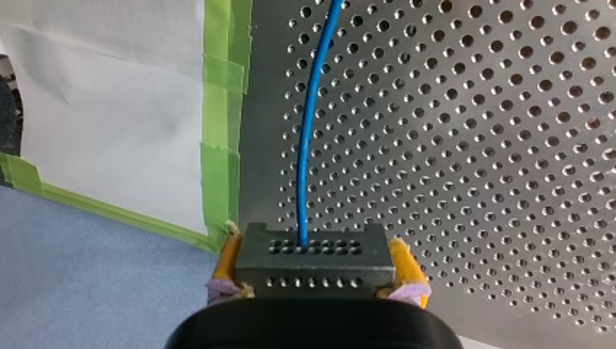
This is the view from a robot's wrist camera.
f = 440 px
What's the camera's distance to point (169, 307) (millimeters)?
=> It's 634 mm away.
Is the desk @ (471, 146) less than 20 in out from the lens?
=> yes
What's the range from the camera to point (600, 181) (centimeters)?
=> 33.4 cm from the camera.
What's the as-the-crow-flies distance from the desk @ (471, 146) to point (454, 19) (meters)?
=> Roughly 0.099 m in a straight line.
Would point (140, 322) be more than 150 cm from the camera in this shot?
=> no
